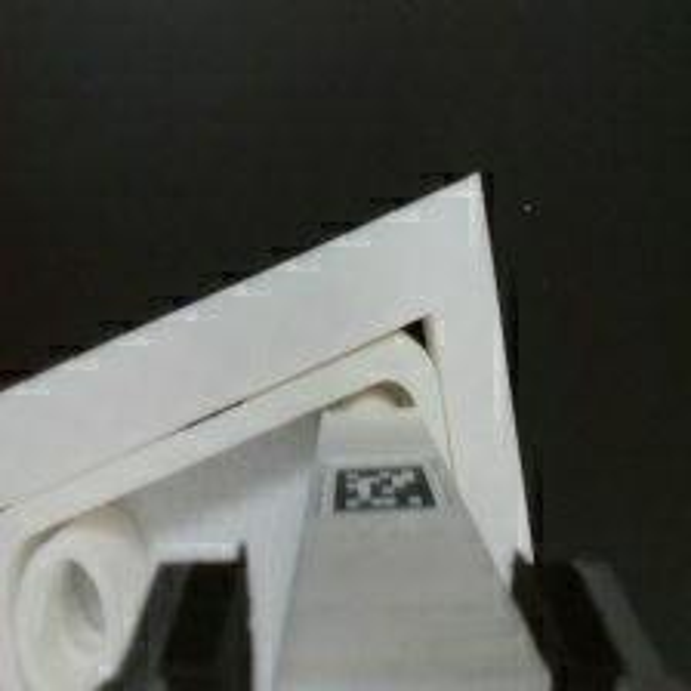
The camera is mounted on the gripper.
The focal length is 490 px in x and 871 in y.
Operator: what depth is the surface at 285,356 at
[A] 0.339 m
[B] 0.155 m
Robot: B
Operator: please estimate depth for the leg at pixel 387,572
[A] 0.291 m
[B] 0.607 m
[C] 0.140 m
[D] 0.067 m
Robot: D
Operator: Checking: how far is the leg at pixel 387,572 from the surface at 492,149?
[A] 0.245 m
[B] 0.443 m
[C] 0.136 m
[D] 0.075 m
Robot: C
Operator: From this vantage point, how far off is the round socket at pixel 78,603?
[A] 0.181 m
[B] 0.112 m
Robot: A
Operator: How far is it from the surface at 276,294 over to the round socket at pixel 78,603?
[A] 0.103 m
[B] 0.225 m
Robot: A
Operator: What distance separates the surface at 303,220 from the surface at 482,313?
[A] 0.142 m
[B] 0.032 m
[C] 0.068 m
[D] 0.298 m
Robot: C
Operator: In this picture, how far from the camera is the surface at 482,313?
[A] 1.432 m
[B] 0.683 m
[C] 0.325 m
[D] 0.155 m
Robot: D
Operator: From the camera, how far is the surface at 303,220?
[A] 0.370 m
[B] 0.755 m
[C] 0.181 m
[D] 1.543 m
Robot: C
